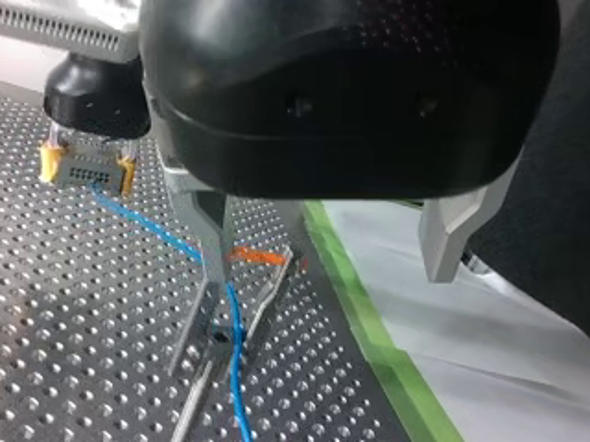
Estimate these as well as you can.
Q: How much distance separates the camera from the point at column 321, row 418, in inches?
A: ~15.1in
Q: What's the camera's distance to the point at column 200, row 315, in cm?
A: ~20.3cm
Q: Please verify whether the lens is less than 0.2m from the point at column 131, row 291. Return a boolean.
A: False
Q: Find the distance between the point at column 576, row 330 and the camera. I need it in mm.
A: ~748mm
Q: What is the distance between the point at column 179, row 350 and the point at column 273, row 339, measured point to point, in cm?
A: ~24.8cm
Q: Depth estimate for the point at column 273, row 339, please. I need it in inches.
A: ~17.7in
